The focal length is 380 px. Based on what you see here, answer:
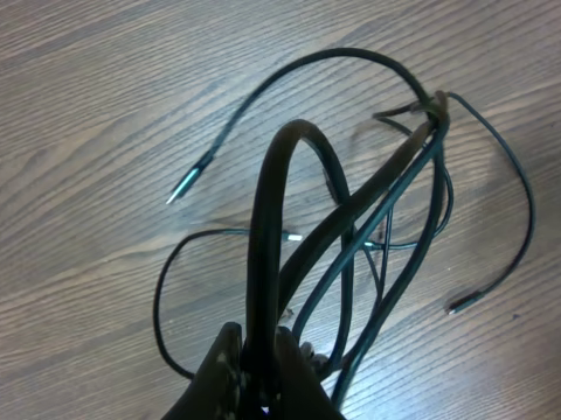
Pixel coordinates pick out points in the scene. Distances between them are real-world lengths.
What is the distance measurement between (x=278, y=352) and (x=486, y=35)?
0.425m

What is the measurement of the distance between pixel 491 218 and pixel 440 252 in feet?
0.210

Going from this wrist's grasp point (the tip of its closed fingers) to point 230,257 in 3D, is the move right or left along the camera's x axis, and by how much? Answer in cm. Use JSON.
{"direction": "left", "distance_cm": 4.5}

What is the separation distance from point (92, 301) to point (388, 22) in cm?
40.3

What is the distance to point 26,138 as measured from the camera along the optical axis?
35.5cm

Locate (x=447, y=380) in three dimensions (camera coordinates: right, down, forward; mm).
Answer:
(175, 180, 404)

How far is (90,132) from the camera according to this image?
1.180ft

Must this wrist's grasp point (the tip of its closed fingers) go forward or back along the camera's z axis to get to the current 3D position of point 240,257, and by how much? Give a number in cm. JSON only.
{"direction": "forward", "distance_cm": 28.3}

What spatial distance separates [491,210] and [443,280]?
0.286 ft

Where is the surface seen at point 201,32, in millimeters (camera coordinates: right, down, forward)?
(-77, -173, 364)

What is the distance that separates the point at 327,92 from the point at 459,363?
1.026ft

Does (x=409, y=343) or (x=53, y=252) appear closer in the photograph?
(x=53, y=252)

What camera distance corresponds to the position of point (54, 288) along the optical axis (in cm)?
36.4

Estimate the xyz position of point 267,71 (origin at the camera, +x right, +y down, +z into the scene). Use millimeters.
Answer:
(-14, -135, 371)

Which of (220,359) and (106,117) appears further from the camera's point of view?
(106,117)

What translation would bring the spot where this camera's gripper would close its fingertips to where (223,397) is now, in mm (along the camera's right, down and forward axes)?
(-4, -3, -32)

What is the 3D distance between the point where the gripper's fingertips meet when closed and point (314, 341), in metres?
0.315

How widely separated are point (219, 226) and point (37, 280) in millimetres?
187

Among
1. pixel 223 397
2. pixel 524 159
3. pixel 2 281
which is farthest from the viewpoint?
pixel 524 159

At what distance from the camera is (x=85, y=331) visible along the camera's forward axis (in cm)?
36.9

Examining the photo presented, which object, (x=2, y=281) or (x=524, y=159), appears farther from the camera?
(x=524, y=159)

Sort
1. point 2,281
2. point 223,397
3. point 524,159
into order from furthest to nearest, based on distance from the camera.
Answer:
1. point 524,159
2. point 2,281
3. point 223,397

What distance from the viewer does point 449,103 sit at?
388 mm

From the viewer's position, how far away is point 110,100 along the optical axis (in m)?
0.360

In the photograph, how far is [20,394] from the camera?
1.203ft

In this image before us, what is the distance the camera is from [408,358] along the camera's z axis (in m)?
0.399

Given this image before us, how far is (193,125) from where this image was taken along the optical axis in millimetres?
367
